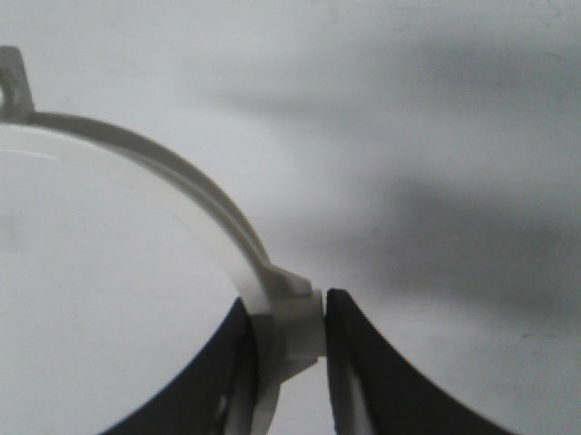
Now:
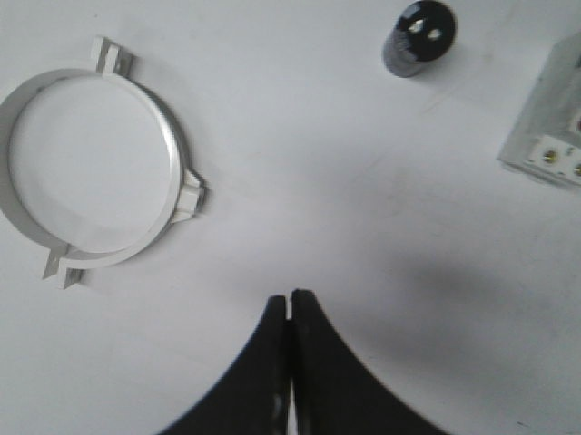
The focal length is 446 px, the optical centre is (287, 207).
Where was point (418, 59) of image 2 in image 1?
out of view
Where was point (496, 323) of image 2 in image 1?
[523, 123]
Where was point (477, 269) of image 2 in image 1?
[473, 57]
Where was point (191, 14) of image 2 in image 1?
out of view
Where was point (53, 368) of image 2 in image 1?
[26, 347]
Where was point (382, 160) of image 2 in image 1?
out of view
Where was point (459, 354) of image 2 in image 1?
[484, 183]
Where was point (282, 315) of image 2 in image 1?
on the gripper
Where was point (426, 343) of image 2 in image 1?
[433, 183]
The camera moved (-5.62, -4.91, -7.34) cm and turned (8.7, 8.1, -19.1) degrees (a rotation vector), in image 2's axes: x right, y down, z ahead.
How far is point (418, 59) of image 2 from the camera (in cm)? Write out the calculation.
In image 1: out of view, so can't triangulate
Depth by eye ≈ 23.2 cm
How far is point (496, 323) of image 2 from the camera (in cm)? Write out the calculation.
In image 1: (523, 123)
Lens distortion: small
Without the rotation = (523, 123) rotated by (-8.7, -8.1, 19.1) degrees = (450, 260)
Parallax in y = 260 - 323 = -63 px
Pixels from centre = 260 - 207 = 53 px
Depth = (focal length × move down - pixels from centre × move ahead) / parallax = (446 × (-4.91) - 53 × (-7.34)) / (-63) = (-2189.86 - (-389.02)) / (-63) = -1800.84 / (-63) = 28.6 cm
